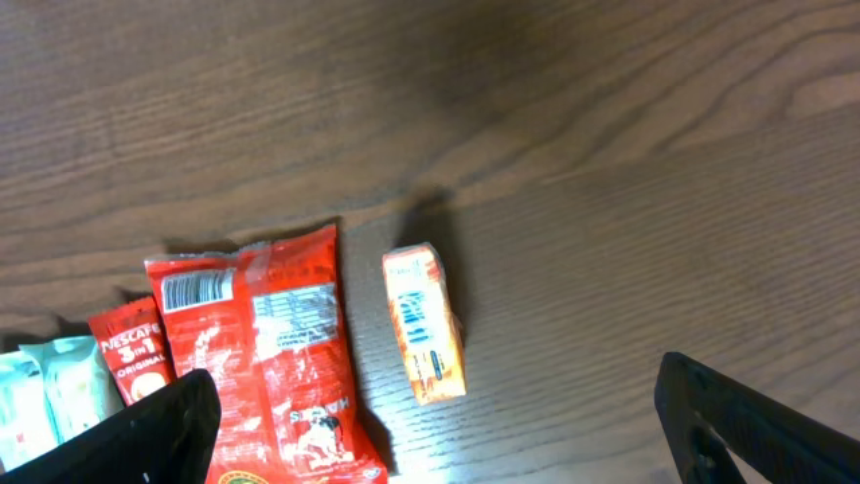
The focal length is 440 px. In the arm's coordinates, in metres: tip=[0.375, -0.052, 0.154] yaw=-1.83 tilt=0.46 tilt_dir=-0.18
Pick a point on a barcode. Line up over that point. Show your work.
Barcode: at (192, 289)
Spot straight below the gripper: (435, 320)
Gap right in the image ≈ -0.133 m
Gap up in the image ≈ 0.011 m
Image right, in the arm's axes = (cos(yaw), sin(yaw)) = (cos(-1.83), sin(-1.83)) = (-0.256, -0.967)
Image up, in the arm's axes = (-sin(yaw), cos(yaw)) = (0.967, -0.256)
Move = gap right · image right + gap up · image up = -0.133 · (-0.256, -0.967) + 0.011 · (0.967, -0.256) = (0.045, 0.126) m
Target = tip + move = (0.375, -0.052) + (0.045, 0.126) = (0.420, 0.074) m
Distance to move = √(0.045² + 0.126²) = 0.134 m
Lined up already (within 0.02 m)? 0.134 ≥ 0.02, so no
